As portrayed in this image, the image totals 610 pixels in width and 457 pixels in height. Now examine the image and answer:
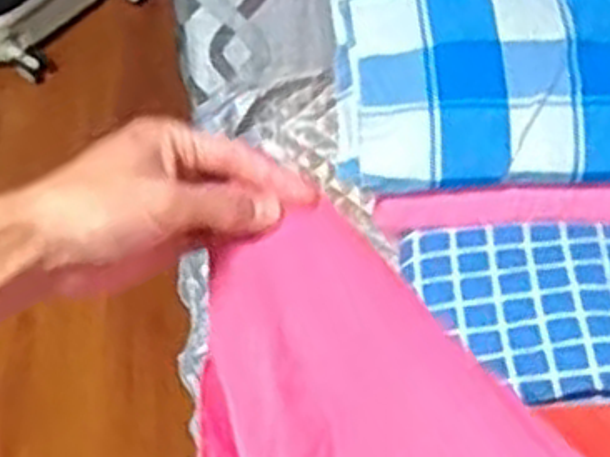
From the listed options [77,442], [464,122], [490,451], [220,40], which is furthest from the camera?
[77,442]

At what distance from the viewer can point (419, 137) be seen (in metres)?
1.209

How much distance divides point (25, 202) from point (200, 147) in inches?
3.49

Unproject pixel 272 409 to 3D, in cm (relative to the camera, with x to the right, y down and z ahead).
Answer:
(-1.6, 9.1, 59.0)

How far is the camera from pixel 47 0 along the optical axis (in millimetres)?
2187

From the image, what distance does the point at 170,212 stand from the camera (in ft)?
1.737

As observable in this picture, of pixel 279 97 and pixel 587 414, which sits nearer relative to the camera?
pixel 587 414

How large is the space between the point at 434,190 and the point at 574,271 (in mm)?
170

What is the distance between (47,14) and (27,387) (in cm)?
77.9

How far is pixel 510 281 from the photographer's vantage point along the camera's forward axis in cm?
118.3

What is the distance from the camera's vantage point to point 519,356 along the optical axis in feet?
3.704

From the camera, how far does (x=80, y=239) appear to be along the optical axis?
20.47 inches

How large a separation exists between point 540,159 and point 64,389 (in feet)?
2.832

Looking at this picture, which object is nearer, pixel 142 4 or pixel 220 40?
pixel 220 40

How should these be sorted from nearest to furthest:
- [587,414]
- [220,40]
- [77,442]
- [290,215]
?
[290,215] → [587,414] → [220,40] → [77,442]

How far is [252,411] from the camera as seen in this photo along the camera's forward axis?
1.951 ft

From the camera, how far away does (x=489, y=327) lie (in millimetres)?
1164

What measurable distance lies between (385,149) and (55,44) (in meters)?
1.152

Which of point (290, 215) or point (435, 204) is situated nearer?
point (290, 215)

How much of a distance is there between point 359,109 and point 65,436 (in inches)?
28.74

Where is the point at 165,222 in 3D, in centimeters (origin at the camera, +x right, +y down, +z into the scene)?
(-6.2, -0.3, 53.1)

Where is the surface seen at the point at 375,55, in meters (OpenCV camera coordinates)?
(0.078, -0.189, 1.281)

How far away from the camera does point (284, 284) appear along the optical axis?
56.7 centimetres
